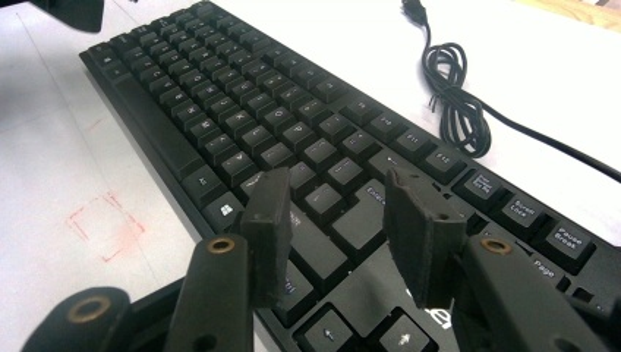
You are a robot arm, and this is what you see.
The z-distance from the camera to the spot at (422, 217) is 2.9 inches.
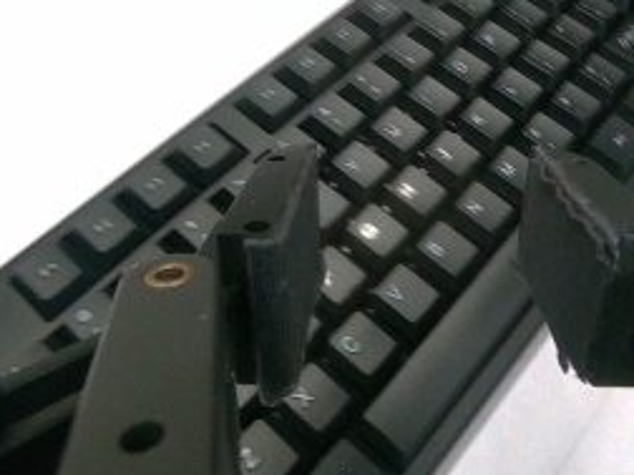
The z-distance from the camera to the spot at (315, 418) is 5.4 inches.
